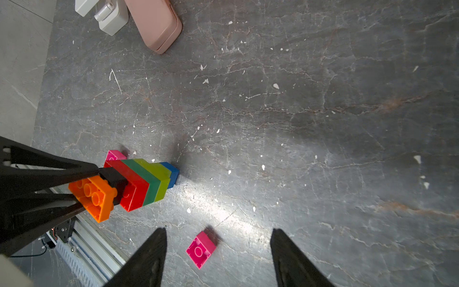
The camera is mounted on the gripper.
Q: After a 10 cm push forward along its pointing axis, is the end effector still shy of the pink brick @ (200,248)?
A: No
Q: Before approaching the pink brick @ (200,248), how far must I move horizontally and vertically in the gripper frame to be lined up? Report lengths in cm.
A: Left: 3.1 cm, down: 14.3 cm
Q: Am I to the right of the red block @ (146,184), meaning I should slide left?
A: Yes
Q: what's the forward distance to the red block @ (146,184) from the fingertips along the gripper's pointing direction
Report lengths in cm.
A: About 9.5 cm
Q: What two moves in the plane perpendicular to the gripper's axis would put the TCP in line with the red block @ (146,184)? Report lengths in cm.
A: Left: 9.4 cm, down: 4.3 cm
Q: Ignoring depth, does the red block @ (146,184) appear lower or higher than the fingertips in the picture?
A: Higher
